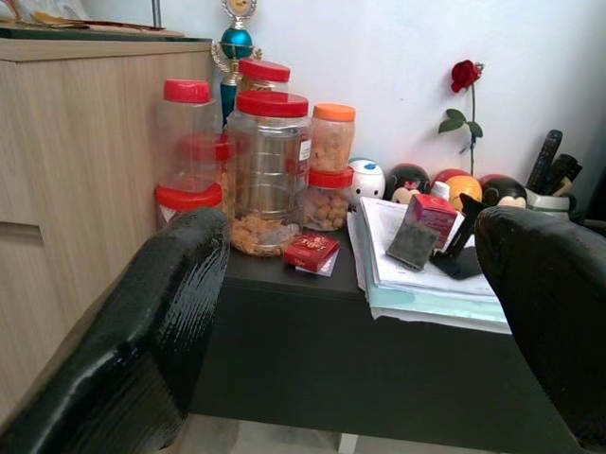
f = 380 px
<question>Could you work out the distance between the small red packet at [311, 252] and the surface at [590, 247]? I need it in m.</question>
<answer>around 0.55 m</answer>
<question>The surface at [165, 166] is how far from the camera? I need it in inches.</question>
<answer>around 23 in</answer>
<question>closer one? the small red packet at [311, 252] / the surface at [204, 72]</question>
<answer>the small red packet at [311, 252]</answer>
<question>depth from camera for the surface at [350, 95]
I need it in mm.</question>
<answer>around 846 mm</answer>
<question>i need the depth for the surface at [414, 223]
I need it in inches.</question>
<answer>around 22 in</answer>
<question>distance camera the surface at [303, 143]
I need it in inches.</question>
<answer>around 23 in</answer>
